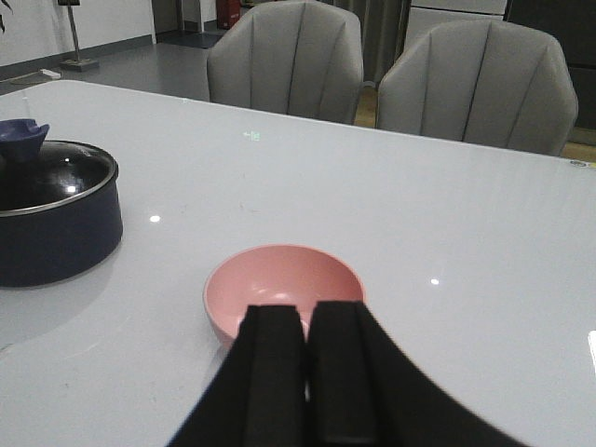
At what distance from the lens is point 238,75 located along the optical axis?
139.7cm

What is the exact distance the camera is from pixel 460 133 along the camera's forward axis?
4.184ft

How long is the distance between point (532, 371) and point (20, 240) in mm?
469

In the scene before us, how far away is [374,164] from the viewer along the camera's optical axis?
0.763 metres

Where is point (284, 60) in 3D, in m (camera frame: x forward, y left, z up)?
(1.407, 0.034, 0.465)

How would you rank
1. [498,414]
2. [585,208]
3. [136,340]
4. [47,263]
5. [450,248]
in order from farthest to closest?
[585,208]
[450,248]
[47,263]
[136,340]
[498,414]

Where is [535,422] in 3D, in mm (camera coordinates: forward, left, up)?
(354, -183, -160)

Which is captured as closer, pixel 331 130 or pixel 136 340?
pixel 136 340

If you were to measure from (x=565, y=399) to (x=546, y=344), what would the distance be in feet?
0.205

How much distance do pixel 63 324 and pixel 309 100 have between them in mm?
1107

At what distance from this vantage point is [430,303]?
467 millimetres

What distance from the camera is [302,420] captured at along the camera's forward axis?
0.078m

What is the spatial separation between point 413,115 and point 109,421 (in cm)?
110.4

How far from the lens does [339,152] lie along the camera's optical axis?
2.621 ft

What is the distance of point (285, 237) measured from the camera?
56.1 cm

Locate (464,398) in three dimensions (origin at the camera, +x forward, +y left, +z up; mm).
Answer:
(371, -136, -149)

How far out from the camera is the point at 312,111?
1.400 m

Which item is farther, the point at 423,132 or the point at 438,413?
the point at 423,132

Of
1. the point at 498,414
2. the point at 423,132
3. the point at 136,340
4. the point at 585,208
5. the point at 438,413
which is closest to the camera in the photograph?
the point at 438,413

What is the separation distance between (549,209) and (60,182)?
62.8 cm

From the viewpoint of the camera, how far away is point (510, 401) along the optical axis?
1.210ft

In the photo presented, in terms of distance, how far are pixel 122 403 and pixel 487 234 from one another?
1.512 feet

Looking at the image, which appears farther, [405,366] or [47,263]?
[47,263]
